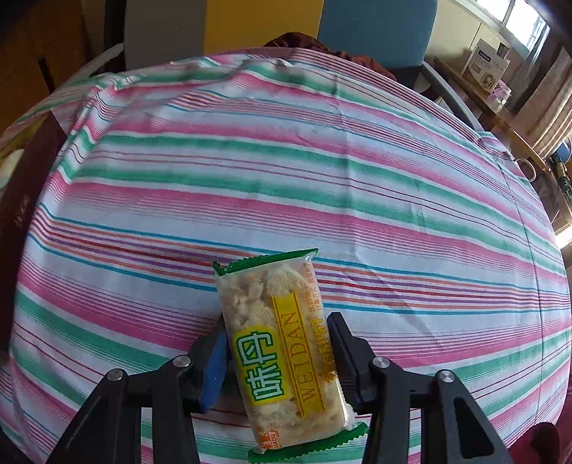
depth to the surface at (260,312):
101 mm
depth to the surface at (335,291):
145 mm
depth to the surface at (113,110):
221 mm
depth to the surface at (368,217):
177 mm
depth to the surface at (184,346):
114 mm
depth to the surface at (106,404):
41 mm
